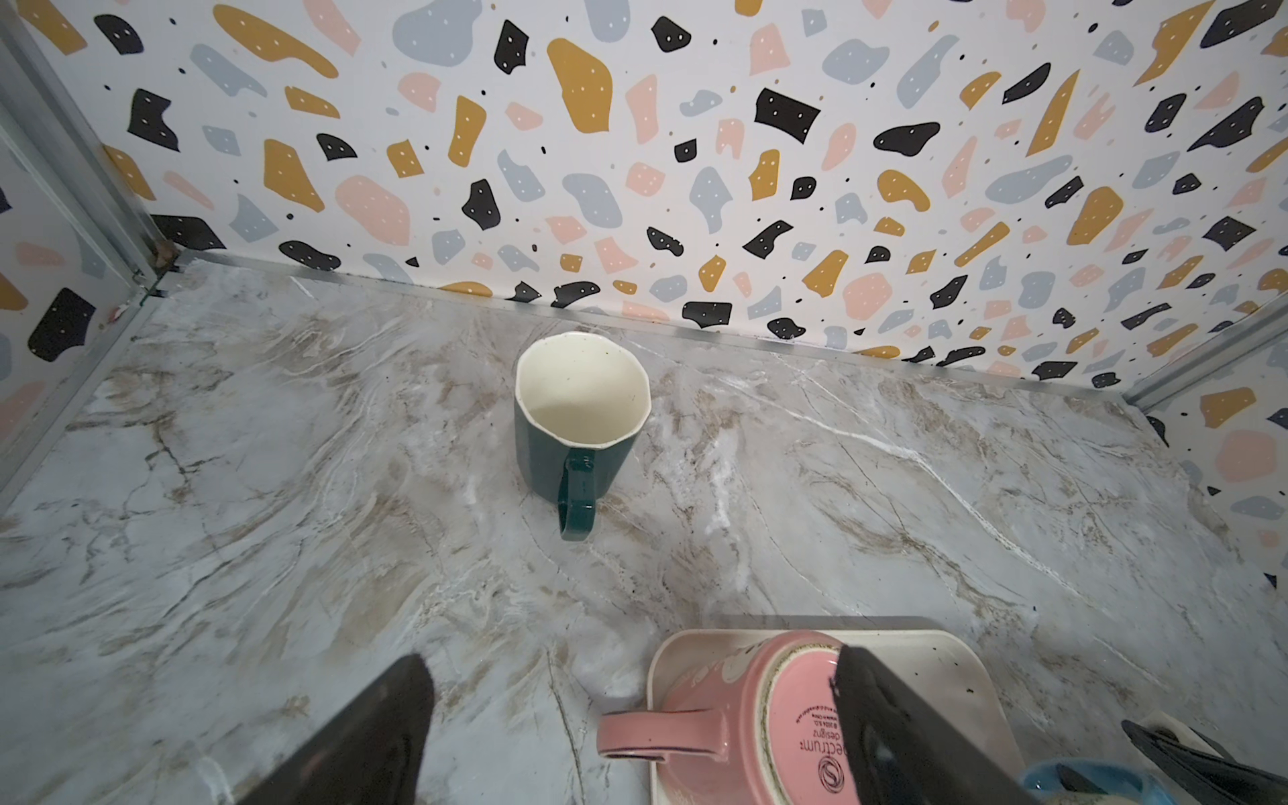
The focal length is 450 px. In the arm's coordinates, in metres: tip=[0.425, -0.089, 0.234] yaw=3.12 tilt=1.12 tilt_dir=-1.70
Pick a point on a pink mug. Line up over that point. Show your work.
Pink mug: pixel (740, 739)
Where the gripper would land: (549, 750)
Gap right in the image ≈ 0.070 m
Gap up in the image ≈ -0.001 m
Image right, in the arm's axes = (cos(yaw), sin(yaw)) = (cos(3.12), sin(3.12)) = (-1.000, 0.022)
Image up, in the arm's axes = (-sin(yaw), cos(yaw)) = (-0.022, -1.000)
Move = gap right * image right + gap up * image up = 0.070 * (-1.000, 0.022) + (-0.001) * (-0.022, -1.000) = (-0.070, 0.003) m
Target = tip + move = (0.425, -0.089) + (-0.070, 0.003) = (0.355, -0.086) m
Distance to move = sqrt((-0.070)^2 + 0.003^2) = 0.070 m
Lined up to begin with (within 0.02 m)? 0.070 >= 0.02, so no
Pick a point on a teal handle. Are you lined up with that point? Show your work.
Teal handle: pixel (579, 465)
Where the gripper would land: (549, 750)
Gap right in the image ≈ -0.004 m
Gap up in the image ≈ 0.123 m
Image right, in the arm's axes = (cos(yaw), sin(yaw)) = (cos(3.12), sin(3.12)) = (-1.000, 0.022)
Image up, in the arm's axes = (-sin(yaw), cos(yaw)) = (-0.022, -1.000)
Move = gap right * image right + gap up * image up = -0.004 * (-1.000, 0.022) + 0.123 * (-0.022, -1.000) = (0.001, -0.123) m
Target = tip + move = (0.425, -0.089) + (0.001, -0.123) = (0.426, -0.212) m
Distance to move = sqrt(0.001^2 + (-0.123)^2) = 0.123 m
Lined up (within 0.02 m)? 0.123 >= 0.02, so no
